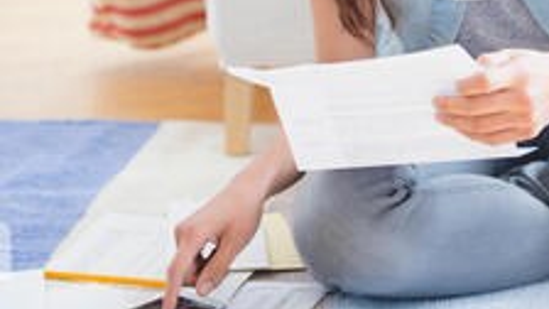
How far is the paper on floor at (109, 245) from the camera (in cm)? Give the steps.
Edges: (55, 254), (170, 259)
Actual span across the line of sight ~ 12.5 cm
Apparent span = sqrt((170 - 55)**2 + (259 - 254)**2) = 115 px
Focal length ~ 1300 px
Depth = focal length * actual span / apparent span = 1300 * 12.5 / 115 = 141.3 cm
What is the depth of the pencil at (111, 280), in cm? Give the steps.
Edges: (43, 275), (164, 285)
Actual span across the line of sight ~ 12.4 cm
Apparent span = sqrt((164 - 43)**2 + (285 - 275)**2) = 121 px
Depth = focal length * actual span / apparent span = 1300 * 12.4 / 121 = 133.2 cm
